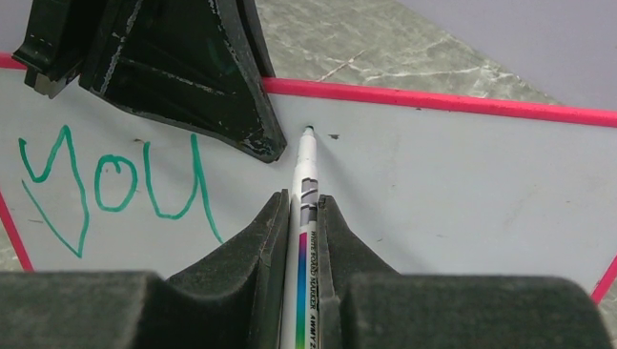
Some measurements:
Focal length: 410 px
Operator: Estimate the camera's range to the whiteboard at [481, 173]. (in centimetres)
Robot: 19.6
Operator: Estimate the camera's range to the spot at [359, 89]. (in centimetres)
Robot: 18.1
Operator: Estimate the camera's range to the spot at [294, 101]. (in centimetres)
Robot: 18.3
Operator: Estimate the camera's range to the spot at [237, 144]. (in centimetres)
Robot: 19.1
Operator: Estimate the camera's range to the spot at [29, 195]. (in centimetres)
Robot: 22.8
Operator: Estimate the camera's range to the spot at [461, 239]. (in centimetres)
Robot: 22.0
